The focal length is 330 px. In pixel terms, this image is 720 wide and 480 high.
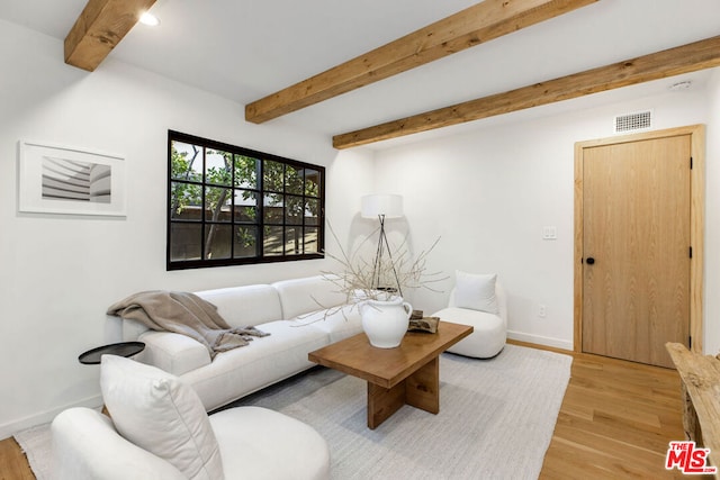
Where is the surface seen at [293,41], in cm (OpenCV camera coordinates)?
(-44, -131, 220)

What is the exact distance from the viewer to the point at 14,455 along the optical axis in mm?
1858

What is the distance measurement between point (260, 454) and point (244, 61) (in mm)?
2485

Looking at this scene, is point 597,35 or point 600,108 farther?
point 600,108

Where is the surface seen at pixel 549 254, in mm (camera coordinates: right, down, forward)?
(2032, 157, 3590)

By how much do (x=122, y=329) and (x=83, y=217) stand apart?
0.83 m

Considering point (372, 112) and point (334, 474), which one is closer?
point (334, 474)

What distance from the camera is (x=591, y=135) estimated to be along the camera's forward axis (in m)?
3.36

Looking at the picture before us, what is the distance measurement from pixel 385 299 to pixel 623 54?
2.40 metres

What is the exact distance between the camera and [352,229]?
15.3 ft

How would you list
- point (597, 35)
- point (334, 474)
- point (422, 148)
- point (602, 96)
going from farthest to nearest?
point (422, 148) → point (602, 96) → point (597, 35) → point (334, 474)

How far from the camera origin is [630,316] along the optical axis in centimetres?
318

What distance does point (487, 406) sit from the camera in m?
2.35

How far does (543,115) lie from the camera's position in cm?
357

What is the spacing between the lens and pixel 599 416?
2236mm

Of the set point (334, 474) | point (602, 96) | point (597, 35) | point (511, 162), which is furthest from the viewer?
point (511, 162)

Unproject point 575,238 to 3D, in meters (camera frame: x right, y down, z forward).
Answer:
(2.21, -0.01, 3.43)

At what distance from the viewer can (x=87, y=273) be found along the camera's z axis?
2.35 meters

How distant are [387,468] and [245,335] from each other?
4.56 feet

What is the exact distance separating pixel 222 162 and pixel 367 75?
164 cm

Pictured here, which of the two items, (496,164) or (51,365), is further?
(496,164)

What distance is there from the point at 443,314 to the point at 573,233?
1567 millimetres

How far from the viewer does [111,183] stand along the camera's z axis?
8.05 ft
